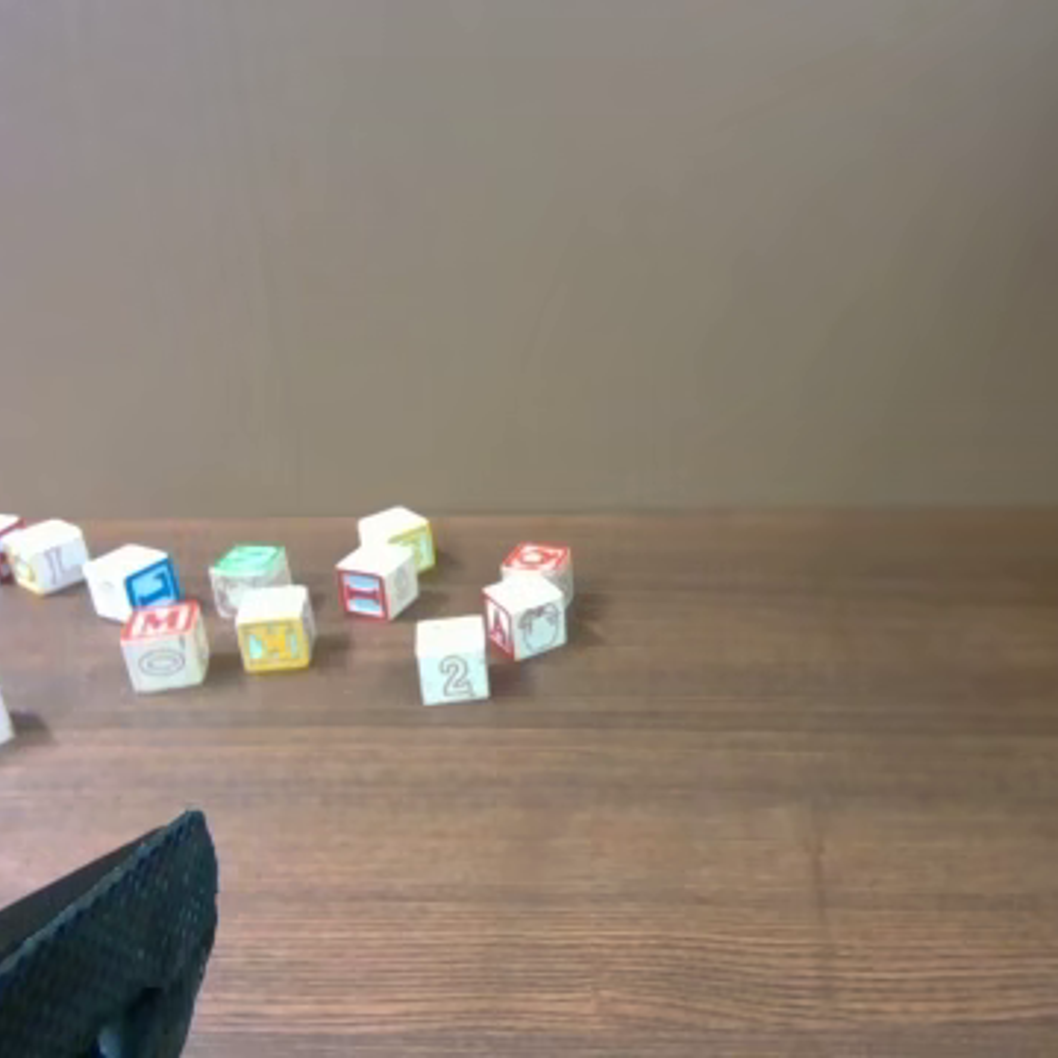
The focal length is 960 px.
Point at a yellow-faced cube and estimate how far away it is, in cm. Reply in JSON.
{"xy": [277, 606], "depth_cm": 46.2}
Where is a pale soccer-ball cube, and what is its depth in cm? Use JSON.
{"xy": [454, 659], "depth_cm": 43.1}
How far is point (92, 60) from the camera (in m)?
0.514
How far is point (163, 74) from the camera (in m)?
0.519
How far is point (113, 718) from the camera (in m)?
0.428
